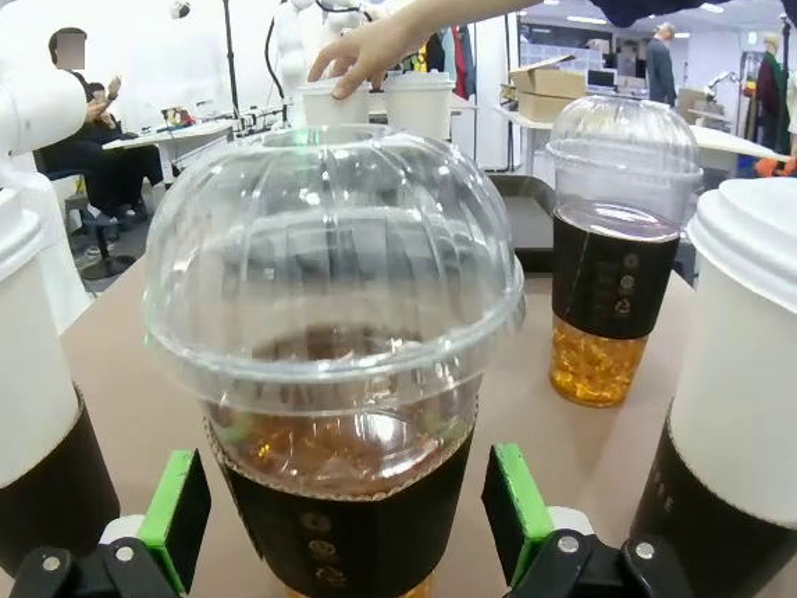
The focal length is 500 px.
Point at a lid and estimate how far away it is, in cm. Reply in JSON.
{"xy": [359, 237], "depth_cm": 8.5}
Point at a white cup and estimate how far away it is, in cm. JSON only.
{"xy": [417, 95], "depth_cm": 53.0}
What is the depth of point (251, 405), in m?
0.086
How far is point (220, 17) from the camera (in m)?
2.148
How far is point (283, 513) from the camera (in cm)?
11.1
